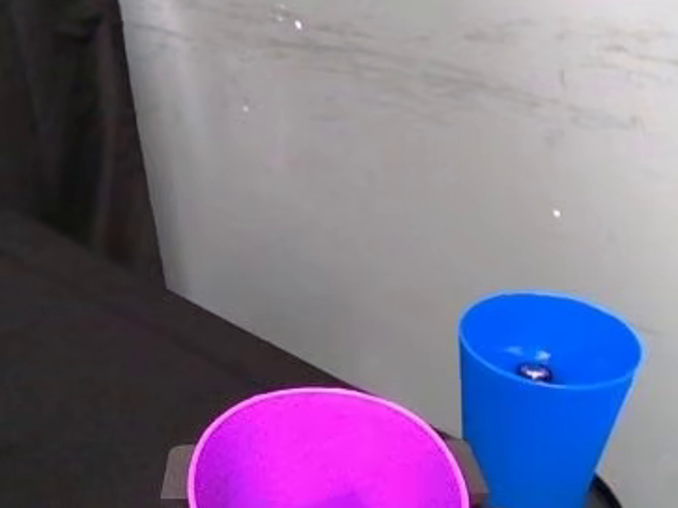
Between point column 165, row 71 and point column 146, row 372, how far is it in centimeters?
57.5 cm.
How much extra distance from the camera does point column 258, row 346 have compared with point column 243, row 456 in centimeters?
41.2 cm.
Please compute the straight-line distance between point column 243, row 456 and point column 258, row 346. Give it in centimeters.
41.5 cm.
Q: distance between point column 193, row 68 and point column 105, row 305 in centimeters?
44.3 cm.
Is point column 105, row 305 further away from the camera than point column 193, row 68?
No.
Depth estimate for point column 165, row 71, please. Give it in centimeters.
99.0 cm.
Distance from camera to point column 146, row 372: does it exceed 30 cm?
Yes.
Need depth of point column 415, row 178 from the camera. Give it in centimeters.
80.1 cm.
